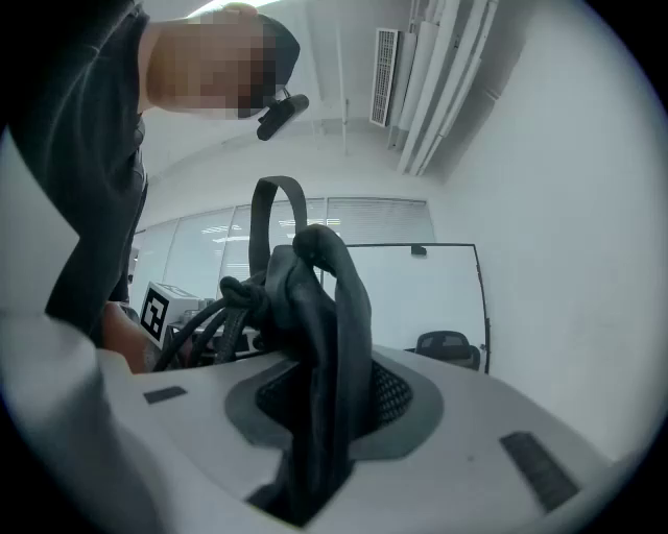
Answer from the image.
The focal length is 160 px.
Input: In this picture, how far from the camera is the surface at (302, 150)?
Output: 180.3 cm.
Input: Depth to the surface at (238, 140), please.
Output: 179.4 cm.
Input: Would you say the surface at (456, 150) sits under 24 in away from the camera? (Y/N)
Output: N.
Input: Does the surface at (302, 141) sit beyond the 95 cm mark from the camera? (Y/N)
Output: Y.
